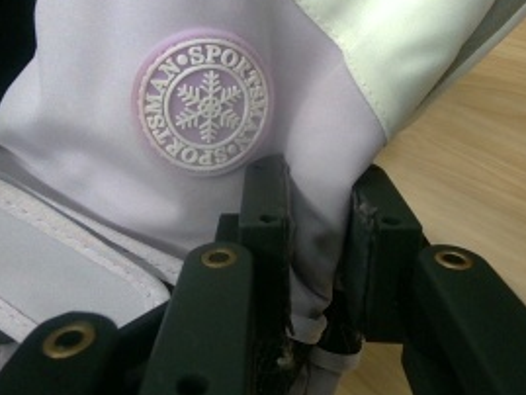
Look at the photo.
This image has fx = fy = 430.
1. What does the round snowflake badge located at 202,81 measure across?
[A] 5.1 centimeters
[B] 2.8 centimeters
B
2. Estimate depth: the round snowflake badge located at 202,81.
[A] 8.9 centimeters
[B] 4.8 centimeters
A
